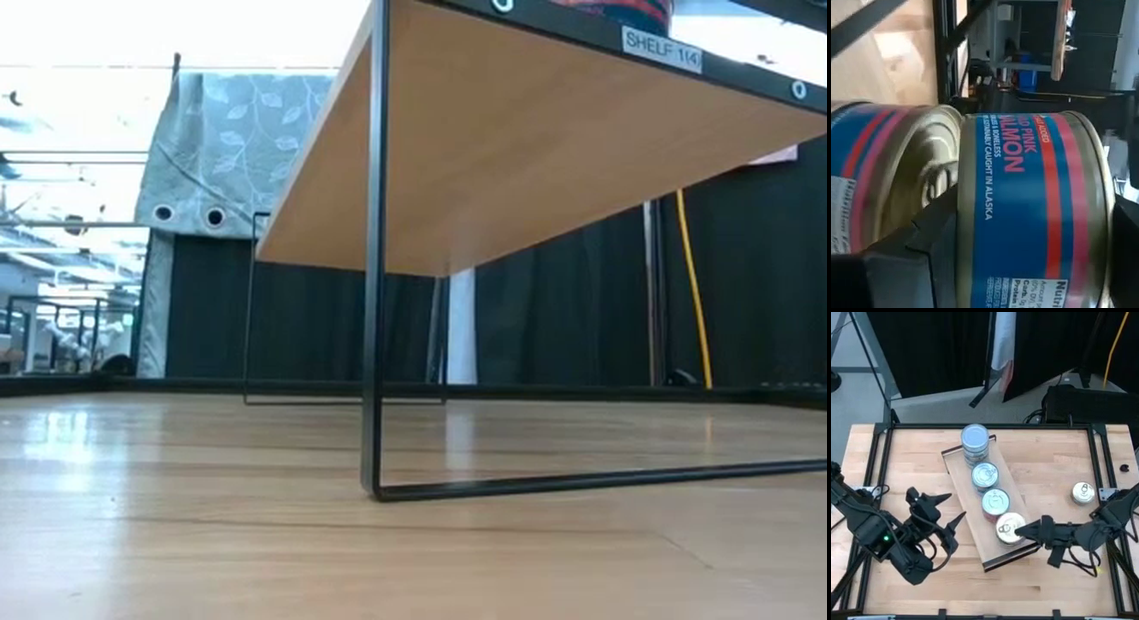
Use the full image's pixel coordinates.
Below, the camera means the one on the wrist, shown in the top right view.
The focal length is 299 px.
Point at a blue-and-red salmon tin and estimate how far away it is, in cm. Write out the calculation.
Position in the image: (1032, 206)
Opposite edges: (958, 209), (1112, 209)
Size in the image = 1112 - 958 = 154 px
True size ≈ 4.3 cm
Distance from the camera = focal length · true size / size in the image = 299 · 4.3 / 154 = 8.3 cm
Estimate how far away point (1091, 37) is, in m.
3.971
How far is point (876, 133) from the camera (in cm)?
10.6
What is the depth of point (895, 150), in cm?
10.1
